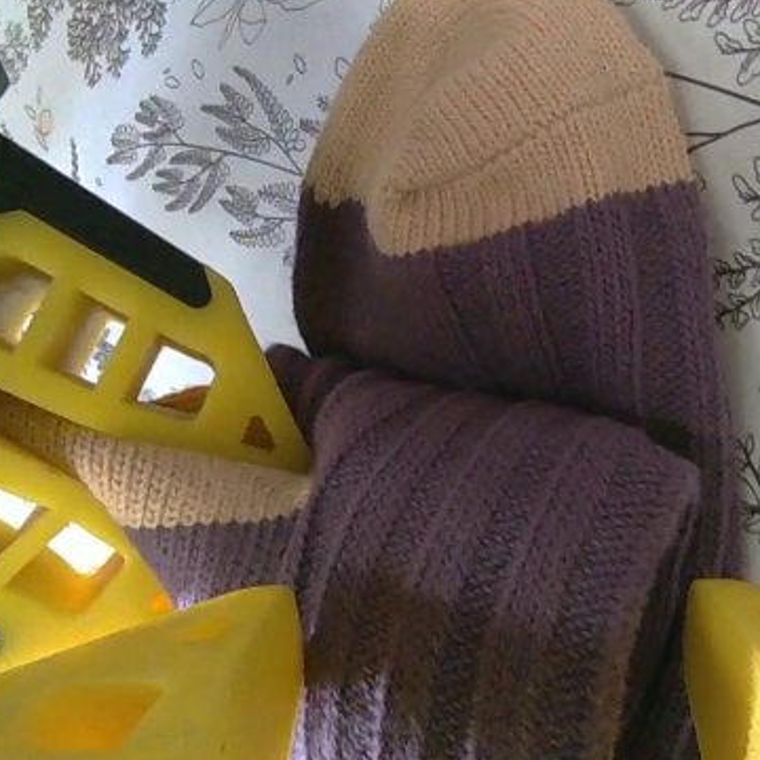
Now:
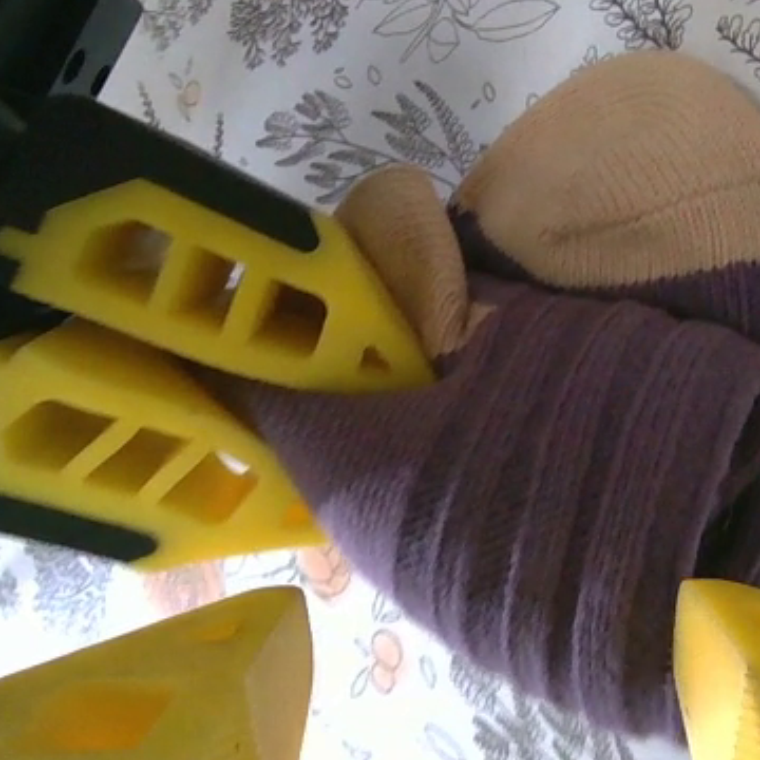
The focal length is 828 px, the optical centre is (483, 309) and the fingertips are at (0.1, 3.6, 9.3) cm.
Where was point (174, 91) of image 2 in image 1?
[30, 123]
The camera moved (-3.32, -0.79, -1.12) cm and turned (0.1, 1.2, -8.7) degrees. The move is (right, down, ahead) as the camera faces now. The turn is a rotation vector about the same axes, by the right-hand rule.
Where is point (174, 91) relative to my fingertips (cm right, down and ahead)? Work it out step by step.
Match in image 1: (30, 123)
Lens distortion: small
Corrected for the turn = (30, 123) rotated by (-0.1, -1.2, 8.7) degrees = (41, 54)
Disparity in x = 41 - 174 = -133 px
Pixels from centre = 41 - 483 = -442 px
Depth = (focal length · move right - pixels from centre · move ahead) / disparity = (828 · (-3.32) - (-442) · (-1.12)) / (-133) = (-2748.96 - 495.04) / (-133) = -3244 / (-133) = 24.4 cm
Right of the camera = (x - centre x) · depth / focal length = (174 - 483) · 24.4 / 828 = -9.1 cm
Down from the camera = (y - centre y) · depth / focal length = (91 - 309) · 24.4 / 828 = -6.4 cm
From the fingertips = (right, down, depth) - fingertips = (-9.1, -6.4, 24.4) - (0.1, 3.6, 9.3) = (-9.2, -10.0, 15.1) cm
Is that point where the fingertips would close? no
